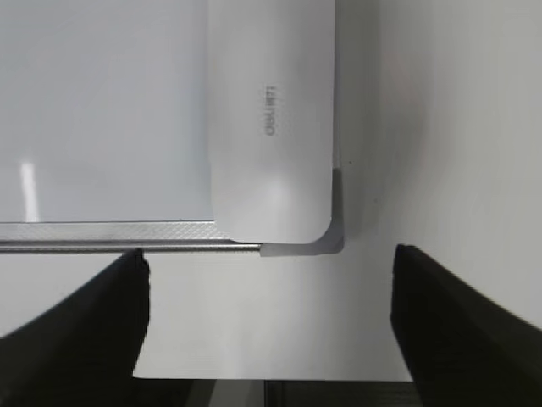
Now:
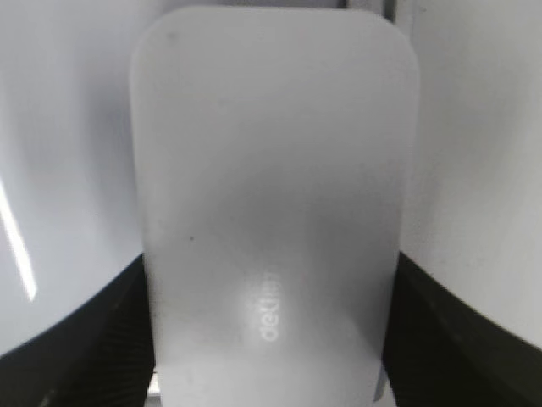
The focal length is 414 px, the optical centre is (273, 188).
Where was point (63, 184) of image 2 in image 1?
[157, 85]
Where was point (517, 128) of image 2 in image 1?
[421, 56]
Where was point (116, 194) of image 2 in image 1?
[185, 92]
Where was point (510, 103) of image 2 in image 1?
[413, 40]
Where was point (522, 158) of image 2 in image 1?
[428, 76]
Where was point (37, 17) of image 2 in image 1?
out of view
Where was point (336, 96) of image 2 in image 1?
out of view
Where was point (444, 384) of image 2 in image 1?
on the gripper
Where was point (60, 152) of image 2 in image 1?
[158, 65]
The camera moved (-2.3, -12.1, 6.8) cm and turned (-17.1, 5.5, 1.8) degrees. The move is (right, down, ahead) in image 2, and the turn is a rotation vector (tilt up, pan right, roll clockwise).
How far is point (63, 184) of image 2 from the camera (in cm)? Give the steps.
In image 1: (157, 85)
Lens distortion: small
Without the rotation = (157, 85) rotated by (17.1, -5.5, -1.8) degrees = (88, -63)
Shift in y = -63 − 184 = -247 px
Pixels from centre = -63 − 188 = -251 px
Depth = (focal length × move down − pixels from centre × move ahead) / shift = (414 × (-12.1) − (-251) × 6.8) / (-247) = (-5009.4 − (-1706.8)) / (-247) = -3302.6 / (-247) = 13.4 cm
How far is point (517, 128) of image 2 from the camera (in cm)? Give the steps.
In image 1: (421, 56)
Lens distortion: small
Without the rotation = (421, 56) rotated by (17.1, -5.5, -1.8) degrees = (390, -97)
Shift in y = -97 − 128 = -225 px
Pixels from centre = -97 − 188 = -285 px
Depth = (focal length × move down − pixels from centre × move ahead) / shift = (414 × (-12.1) − (-285) × 6.8) / (-225) = (-5009.4 − (-1938)) / (-225) = -3071.4 / (-225) = 13.7 cm
